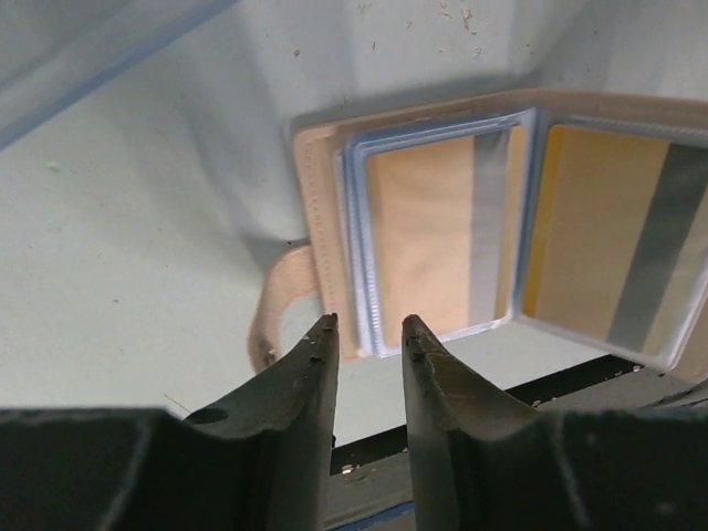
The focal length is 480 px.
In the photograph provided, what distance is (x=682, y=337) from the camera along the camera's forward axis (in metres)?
0.16

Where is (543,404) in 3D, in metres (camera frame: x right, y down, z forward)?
(0.110, 0.080, 0.269)

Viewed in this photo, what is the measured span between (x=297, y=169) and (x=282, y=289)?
46mm

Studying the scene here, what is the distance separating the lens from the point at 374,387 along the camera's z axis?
223mm

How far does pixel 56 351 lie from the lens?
16.7 cm

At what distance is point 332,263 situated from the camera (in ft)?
0.56

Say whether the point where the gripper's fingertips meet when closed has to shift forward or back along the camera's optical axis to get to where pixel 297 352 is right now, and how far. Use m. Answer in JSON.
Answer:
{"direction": "back", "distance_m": 0.037}

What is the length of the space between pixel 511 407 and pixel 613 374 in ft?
0.78

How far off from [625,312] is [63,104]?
18.8 centimetres

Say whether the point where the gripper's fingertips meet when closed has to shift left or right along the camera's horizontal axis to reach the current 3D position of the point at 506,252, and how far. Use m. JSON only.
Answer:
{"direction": "right", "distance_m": 0.053}

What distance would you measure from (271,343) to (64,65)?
0.370ft

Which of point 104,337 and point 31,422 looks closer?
point 31,422

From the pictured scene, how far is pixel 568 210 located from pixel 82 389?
0.19 m

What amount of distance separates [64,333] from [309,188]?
96 millimetres

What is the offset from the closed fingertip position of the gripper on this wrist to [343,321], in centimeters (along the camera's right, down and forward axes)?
(-0.9, 0.3, 3.8)

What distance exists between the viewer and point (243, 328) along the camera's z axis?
0.599 ft

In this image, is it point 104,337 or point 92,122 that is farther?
point 104,337

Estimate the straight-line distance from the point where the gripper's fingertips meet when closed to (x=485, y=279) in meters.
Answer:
0.06

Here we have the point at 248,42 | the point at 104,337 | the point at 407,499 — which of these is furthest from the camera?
the point at 407,499

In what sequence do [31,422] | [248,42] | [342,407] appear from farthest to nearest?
[342,407], [248,42], [31,422]

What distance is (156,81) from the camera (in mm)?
127

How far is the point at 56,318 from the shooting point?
0.16 metres

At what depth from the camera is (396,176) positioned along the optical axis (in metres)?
0.15

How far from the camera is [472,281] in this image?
0.18 m

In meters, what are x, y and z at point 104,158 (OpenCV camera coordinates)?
(-0.069, -0.030, 0.135)

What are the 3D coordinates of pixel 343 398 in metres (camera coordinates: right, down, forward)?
(-0.005, 0.062, 0.222)

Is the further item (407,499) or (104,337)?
(407,499)
